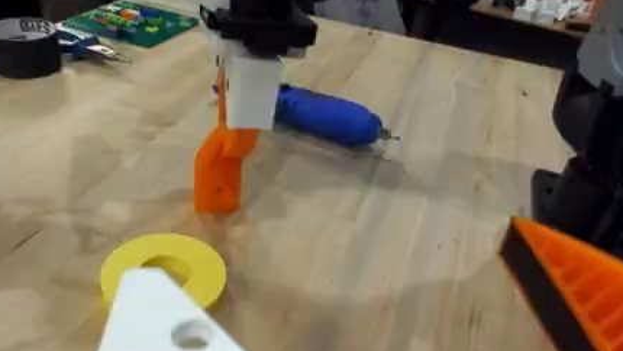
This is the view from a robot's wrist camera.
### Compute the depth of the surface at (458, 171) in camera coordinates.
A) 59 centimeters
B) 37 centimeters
A

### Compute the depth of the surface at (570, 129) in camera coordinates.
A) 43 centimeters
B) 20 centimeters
A

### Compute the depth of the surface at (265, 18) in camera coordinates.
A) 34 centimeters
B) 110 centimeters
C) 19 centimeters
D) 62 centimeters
A

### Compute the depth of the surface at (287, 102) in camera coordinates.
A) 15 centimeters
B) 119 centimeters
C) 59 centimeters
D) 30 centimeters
C

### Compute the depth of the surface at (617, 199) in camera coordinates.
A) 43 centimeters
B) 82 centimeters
A

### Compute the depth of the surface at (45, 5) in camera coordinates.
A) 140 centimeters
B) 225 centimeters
B

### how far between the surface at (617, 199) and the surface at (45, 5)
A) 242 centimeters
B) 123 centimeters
A

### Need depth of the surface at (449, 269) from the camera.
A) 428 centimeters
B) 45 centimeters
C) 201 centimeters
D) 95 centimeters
B

